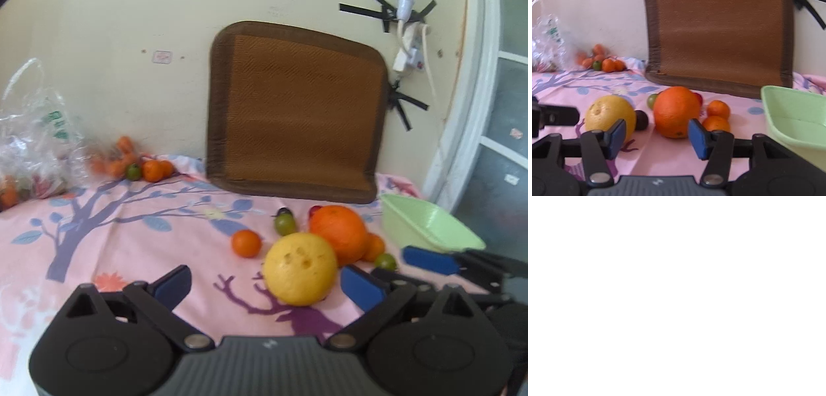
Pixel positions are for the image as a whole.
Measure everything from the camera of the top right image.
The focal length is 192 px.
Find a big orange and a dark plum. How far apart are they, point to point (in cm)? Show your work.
Big orange: at (676, 112), depth ≈ 21.9 cm
Dark plum: at (641, 120), depth ≈ 25.3 cm
Offset across the image ≈ 4.7 cm
Depth offset = 25.3 - 21.9 = 3.4 cm
Distance = √(offset across the image² + depth offset²) = √(4.7² + 3.4²) = 5.8 cm
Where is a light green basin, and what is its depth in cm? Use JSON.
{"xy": [815, 126], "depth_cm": 24.2}
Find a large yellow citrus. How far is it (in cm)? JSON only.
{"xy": [611, 116], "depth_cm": 20.0}
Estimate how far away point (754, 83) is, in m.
0.407
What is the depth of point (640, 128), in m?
0.253
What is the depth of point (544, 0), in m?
0.600
